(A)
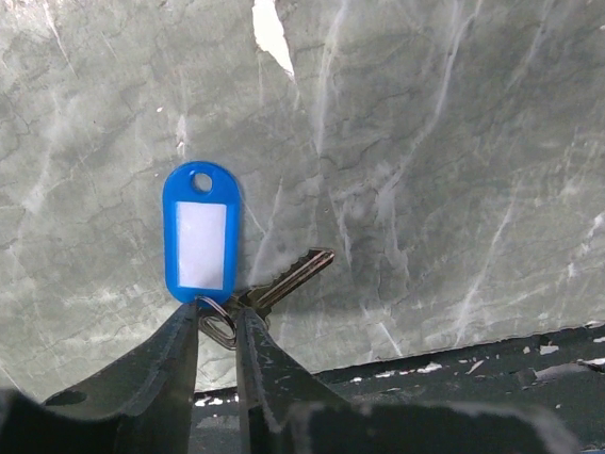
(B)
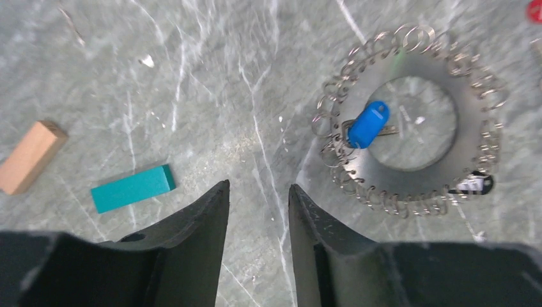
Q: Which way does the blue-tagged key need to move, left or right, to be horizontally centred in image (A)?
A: right
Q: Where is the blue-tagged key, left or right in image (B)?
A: right
